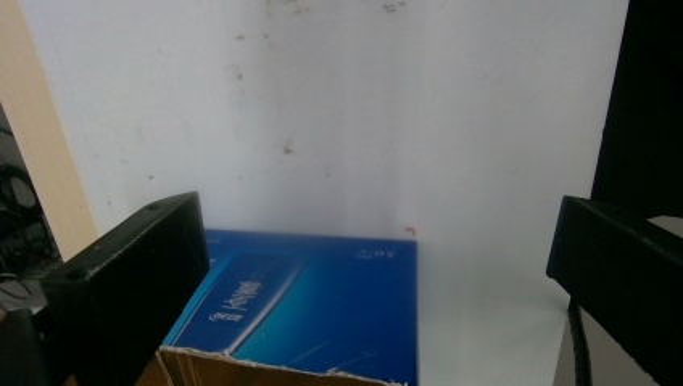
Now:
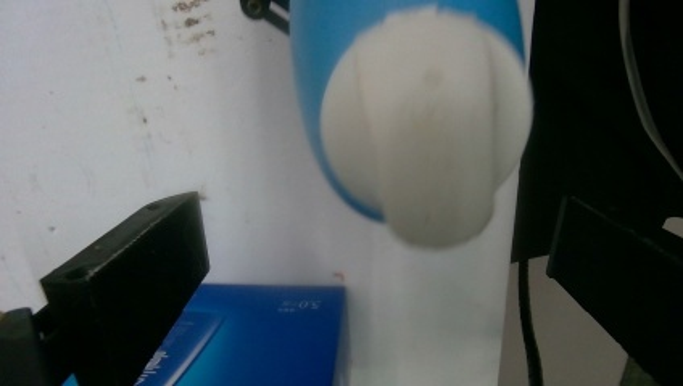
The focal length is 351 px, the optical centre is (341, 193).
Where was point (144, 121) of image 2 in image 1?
[239, 77]
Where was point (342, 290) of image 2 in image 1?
[413, 244]
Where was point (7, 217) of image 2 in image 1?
[114, 166]
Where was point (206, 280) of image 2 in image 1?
[285, 230]
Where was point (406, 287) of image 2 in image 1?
[477, 244]
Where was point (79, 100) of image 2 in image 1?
[183, 58]
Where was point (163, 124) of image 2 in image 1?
[257, 80]
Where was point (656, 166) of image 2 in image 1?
out of view
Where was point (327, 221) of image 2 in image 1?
[405, 176]
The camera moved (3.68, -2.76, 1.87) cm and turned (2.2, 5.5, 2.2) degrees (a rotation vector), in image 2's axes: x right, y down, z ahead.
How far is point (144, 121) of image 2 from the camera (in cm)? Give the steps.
Same point in image 1: (239, 77)
Lens distortion: small
Without the rotation = (239, 77) rotated by (-2.2, -5.5, -2.2) degrees = (198, 93)
Disparity in x = 198 - 144 = 54 px
Pixels from centre = 198 - 341 = -143 px
Depth = (focal length × move right - pixels from centre × move ahead) / disparity = (351 × 3.68 - (-143) × 1.87) / 54 = (1291.68 - (-267.41)) / 54 = 1559.09 / 54 = 28.9 cm
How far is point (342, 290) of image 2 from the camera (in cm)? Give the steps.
Same point in image 1: (413, 244)
Lens distortion: small
Without the rotation = (413, 244) rotated by (-2.2, -5.5, -2.2) degrees = (381, 255)
Disparity in x = 381 - 342 = 39 px
Pixels from centre = 381 - 341 = 40 px
Depth = (focal length × move right - pixels from centre × move ahead) / disparity = (351 × 3.68 - 40 × 1.87) / 39 = (1291.68 - 74.8) / 39 = 1216.88 / 39 = 31.2 cm
